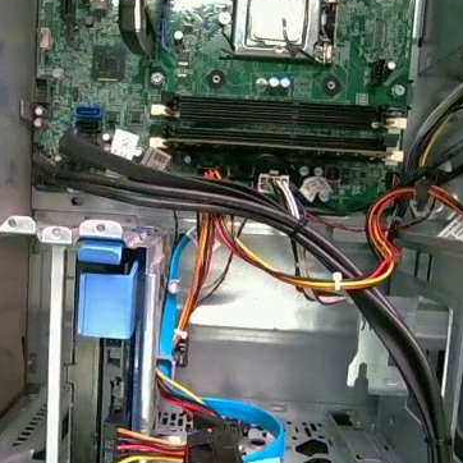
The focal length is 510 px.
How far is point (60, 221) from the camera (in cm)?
35.3
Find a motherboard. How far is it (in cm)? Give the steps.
Location: (248, 60)
Edges: (37, 59), (409, 76)
Apparent span = sqrt((409 - 37)^2 + (76 - 59)^2) = 372 px
True span: about 24.4 cm
Distance = focal length * true span / apparent span = 510 * 24.4 / 372 = 33.5 cm
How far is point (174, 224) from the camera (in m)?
0.349
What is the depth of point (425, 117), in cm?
33.5
